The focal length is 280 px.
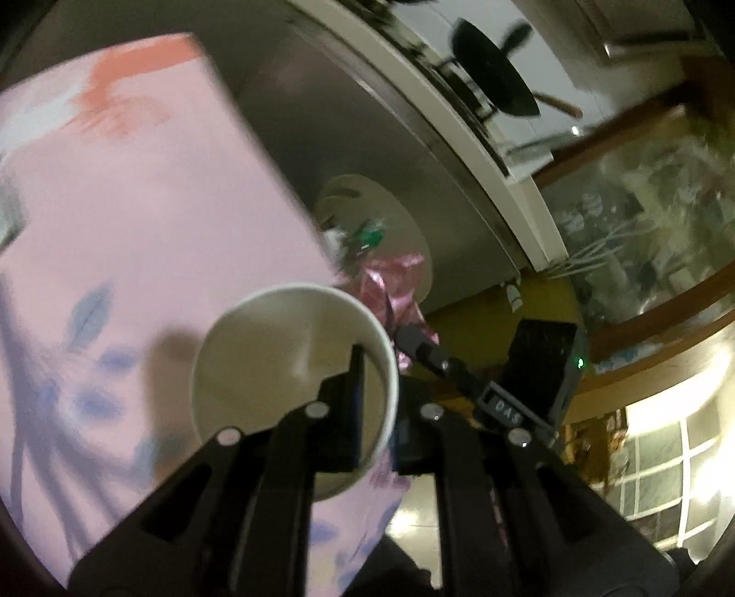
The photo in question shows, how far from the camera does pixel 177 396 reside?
0.425ft

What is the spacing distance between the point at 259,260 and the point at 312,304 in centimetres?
10.1

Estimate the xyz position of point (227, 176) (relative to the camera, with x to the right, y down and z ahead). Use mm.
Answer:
(-118, -93, 195)

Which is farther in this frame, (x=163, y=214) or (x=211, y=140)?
(x=211, y=140)

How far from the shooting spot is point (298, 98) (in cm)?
42.3

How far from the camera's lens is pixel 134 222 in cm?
13.5

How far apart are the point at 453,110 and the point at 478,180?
138 mm

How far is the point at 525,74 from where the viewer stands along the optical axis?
62.9 centimetres

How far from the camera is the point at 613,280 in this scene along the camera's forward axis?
461 mm

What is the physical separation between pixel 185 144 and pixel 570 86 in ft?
3.60

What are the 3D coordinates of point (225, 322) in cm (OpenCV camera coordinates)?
(-7.0, 1.5, 12.2)

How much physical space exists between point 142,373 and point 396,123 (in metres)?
0.50

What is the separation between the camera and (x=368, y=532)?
0.604 ft

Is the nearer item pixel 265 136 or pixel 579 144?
pixel 265 136

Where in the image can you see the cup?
[294, 368]

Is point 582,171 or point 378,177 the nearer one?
point 378,177

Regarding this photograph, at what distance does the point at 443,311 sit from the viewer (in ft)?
2.63

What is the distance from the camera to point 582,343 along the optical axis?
0.596 ft
